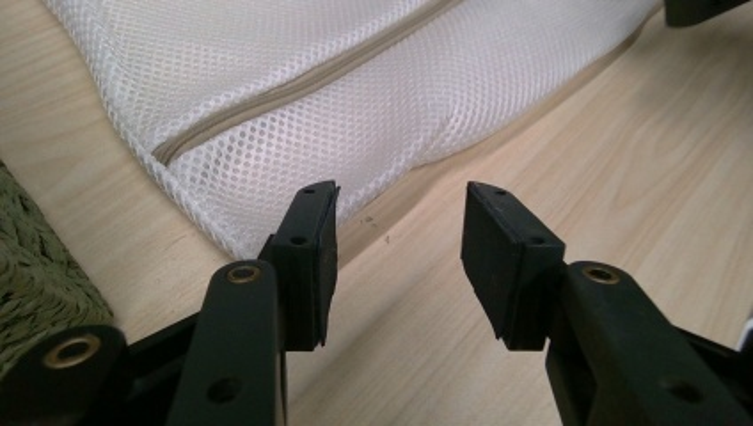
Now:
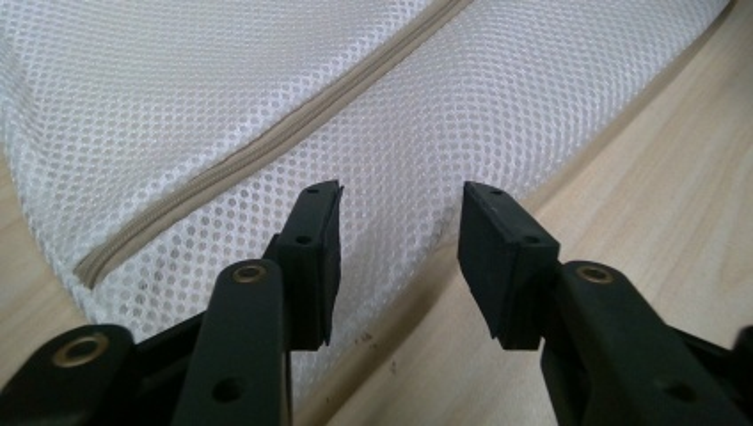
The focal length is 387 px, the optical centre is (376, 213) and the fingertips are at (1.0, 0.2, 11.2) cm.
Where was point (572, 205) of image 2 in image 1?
[519, 149]
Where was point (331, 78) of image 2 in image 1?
[349, 46]
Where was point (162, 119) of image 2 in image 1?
[218, 59]
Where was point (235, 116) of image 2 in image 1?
[277, 61]
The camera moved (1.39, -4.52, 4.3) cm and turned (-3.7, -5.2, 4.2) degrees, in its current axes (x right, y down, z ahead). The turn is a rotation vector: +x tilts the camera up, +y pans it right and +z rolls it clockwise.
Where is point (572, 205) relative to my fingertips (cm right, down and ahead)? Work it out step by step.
In image 1: (519, 149)
Lens distortion: small
With the camera's turn undone = (519, 149) rotated by (3.7, 5.2, -4.2) degrees = (556, 108)
Disparity in y = 108 - 205 = -97 px
Pixels from centre = 108 - 213 = -105 px
Depth = (focal length · move down - pixels from centre · move ahead) / disparity = (387 · (-4.52) - (-105) · 4.3) / (-97) = (-1749.24 - (-451.5)) / (-97) = -1297.74 / (-97) = 13.4 cm
Right of the camera = (x - centre x) · depth / focal length = (572 - 376) · 13.4 / 387 = 6.8 cm
Down from the camera = (y - centre y) · depth / focal length = (205 - 213) · 13.4 / 387 = -0.3 cm
From the fingertips = (right, down, depth) - fingertips = (6.8, -0.3, 13.4) - (1.0, 0.2, 11.2) = (5.8, -0.5, 2.2) cm
Between the fingers? no
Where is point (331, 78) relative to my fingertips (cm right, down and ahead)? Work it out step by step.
In image 1: (349, 46)
Lens distortion: small
With the camera's turn undone = (349, 46) rotated by (3.7, 5.2, -4.2) degrees = (370, 17)
Disparity in y = 17 - 78 = -61 px
Pixels from centre = 17 - 213 = -196 px
Depth = (focal length · move down - pixels from centre · move ahead) / disparity = (387 · (-4.52) - (-196) · 4.3) / (-61) = (-1749.24 - (-842.8)) / (-61) = -906.44 / (-61) = 14.9 cm
Right of the camera = (x - centre x) · depth / focal length = (331 - 376) · 14.9 / 387 = -1.7 cm
Down from the camera = (y - centre y) · depth / focal length = (78 - 213) · 14.9 / 387 = -5.2 cm
From the fingertips = (right, down, depth) - fingertips = (-1.7, -5.2, 14.9) - (1.0, 0.2, 11.2) = (-2.7, -5.4, 3.7) cm
Between the fingers? no
